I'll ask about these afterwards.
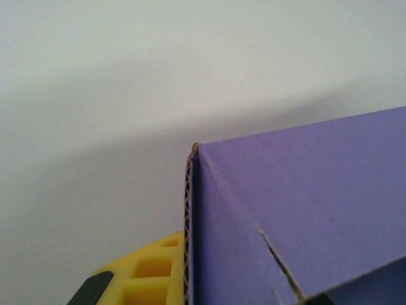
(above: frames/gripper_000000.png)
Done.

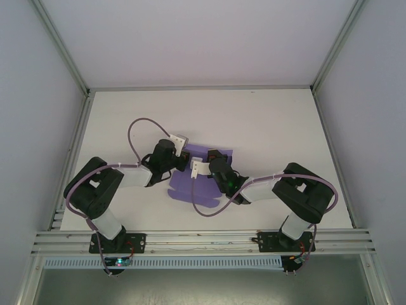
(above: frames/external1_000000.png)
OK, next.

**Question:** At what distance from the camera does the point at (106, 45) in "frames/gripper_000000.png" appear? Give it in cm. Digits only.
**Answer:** 20

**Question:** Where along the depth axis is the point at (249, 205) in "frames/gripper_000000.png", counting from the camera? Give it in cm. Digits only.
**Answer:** 6

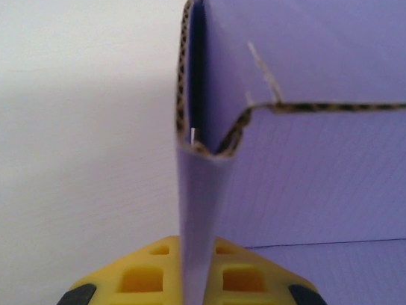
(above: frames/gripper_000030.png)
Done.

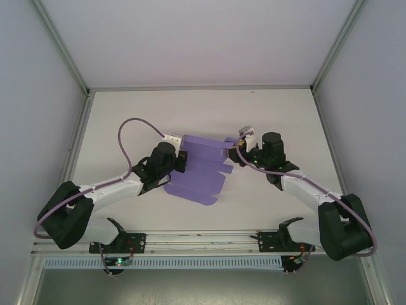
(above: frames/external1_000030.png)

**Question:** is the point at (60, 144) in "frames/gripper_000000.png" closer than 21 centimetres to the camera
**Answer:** yes

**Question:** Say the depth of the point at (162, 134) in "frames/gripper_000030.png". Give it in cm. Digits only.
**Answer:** 24

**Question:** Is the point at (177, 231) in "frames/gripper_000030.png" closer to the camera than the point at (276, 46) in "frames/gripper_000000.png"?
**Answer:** yes

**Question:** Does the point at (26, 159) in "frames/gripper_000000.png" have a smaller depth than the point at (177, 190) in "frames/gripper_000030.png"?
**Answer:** yes

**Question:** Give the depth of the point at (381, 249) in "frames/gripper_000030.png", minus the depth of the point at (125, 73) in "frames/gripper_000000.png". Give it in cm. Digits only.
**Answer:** -6

